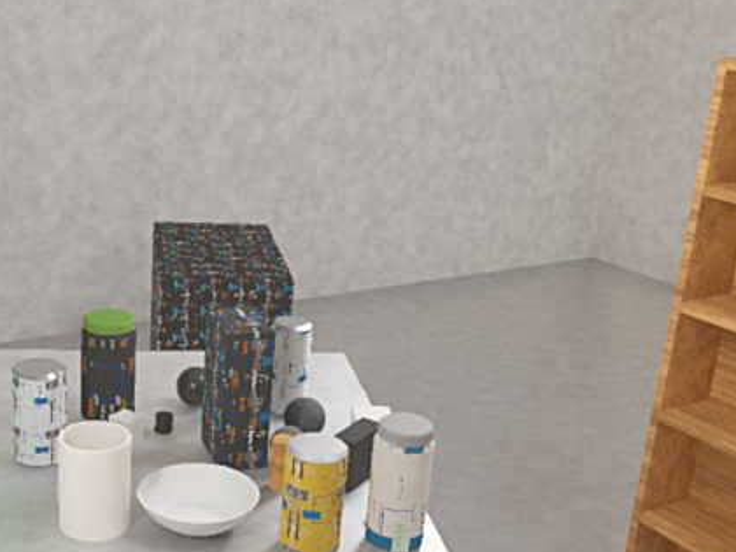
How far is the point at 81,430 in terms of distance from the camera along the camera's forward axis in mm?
1164

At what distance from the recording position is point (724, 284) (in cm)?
224.9

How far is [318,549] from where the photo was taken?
3.741 ft

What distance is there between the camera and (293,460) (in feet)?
3.671

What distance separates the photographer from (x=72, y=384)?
1520mm

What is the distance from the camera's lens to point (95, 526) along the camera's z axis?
1.125m

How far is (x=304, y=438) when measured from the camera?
114.9 cm
